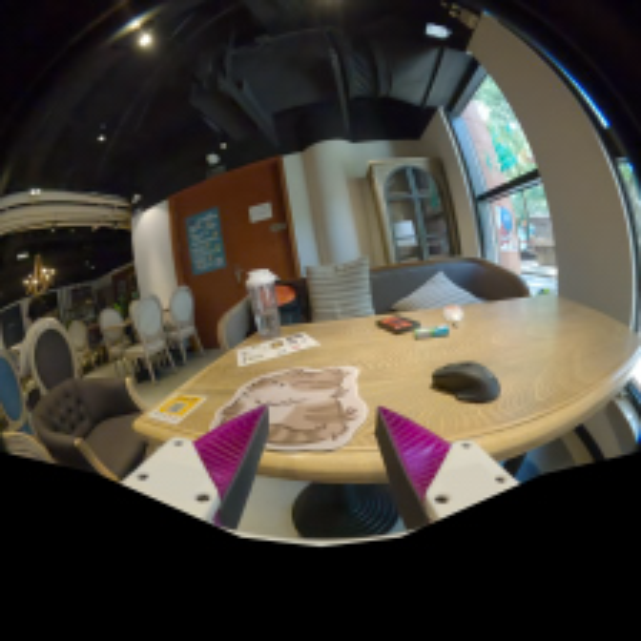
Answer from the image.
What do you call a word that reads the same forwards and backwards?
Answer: A word that reads the same both ways is called a palindrome.
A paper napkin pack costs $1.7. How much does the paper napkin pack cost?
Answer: The paper napkin pack costs $1.7.
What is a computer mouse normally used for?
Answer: It is used to move a pointer and click on things on a computer screen.
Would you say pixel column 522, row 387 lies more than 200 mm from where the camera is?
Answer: Yep.
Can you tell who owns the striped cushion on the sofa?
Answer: No, I can't tell who owns it from the photo.
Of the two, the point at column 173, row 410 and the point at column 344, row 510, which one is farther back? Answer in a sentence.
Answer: Ranking the point at column 173, row 410 and the point at column 344, row 510 by depth, the farther comes out as the point at column 344, row 510.
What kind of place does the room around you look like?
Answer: A café or lounge
